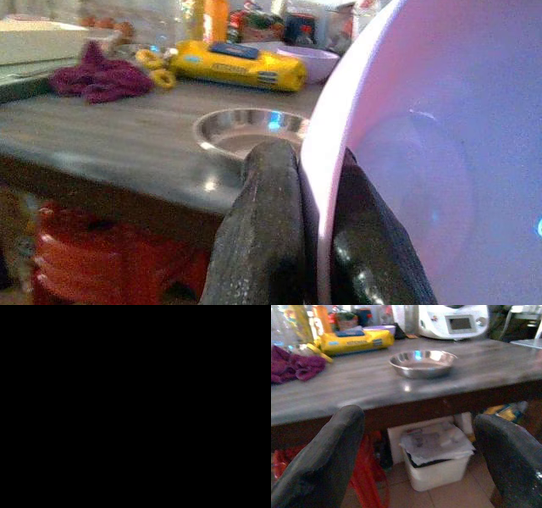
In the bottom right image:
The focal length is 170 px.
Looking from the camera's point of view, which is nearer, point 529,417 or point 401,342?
point 529,417

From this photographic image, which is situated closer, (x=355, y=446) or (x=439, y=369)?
(x=355, y=446)

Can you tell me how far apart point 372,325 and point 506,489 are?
84.0 centimetres

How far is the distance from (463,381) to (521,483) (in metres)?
0.295

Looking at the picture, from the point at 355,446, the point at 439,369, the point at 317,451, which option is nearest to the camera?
the point at 317,451

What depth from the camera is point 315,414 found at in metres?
0.274

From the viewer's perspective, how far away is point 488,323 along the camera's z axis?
706 millimetres

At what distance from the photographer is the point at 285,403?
0.934 ft

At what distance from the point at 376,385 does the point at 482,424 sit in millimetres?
266

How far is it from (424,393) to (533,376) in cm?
25.9

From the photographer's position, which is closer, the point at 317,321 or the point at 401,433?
the point at 317,321

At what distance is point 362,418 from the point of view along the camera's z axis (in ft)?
0.327

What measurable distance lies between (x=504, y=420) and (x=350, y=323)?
75.4 centimetres

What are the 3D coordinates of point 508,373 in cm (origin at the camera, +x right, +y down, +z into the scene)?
(22.0, -7.2, 36.9)

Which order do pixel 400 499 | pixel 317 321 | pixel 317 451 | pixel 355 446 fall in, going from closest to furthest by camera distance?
1. pixel 317 451
2. pixel 355 446
3. pixel 317 321
4. pixel 400 499

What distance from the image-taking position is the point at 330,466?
0.060m

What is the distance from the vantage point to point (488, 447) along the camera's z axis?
0.281 ft

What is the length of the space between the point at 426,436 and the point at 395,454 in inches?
8.57

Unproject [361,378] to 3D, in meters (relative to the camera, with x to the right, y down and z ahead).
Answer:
(-0.101, -0.061, 0.369)

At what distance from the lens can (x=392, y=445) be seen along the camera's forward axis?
909mm

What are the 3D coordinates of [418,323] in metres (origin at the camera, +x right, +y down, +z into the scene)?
(0.052, -0.427, 0.867)

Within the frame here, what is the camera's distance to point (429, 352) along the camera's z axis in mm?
432

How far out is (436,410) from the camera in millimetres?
345
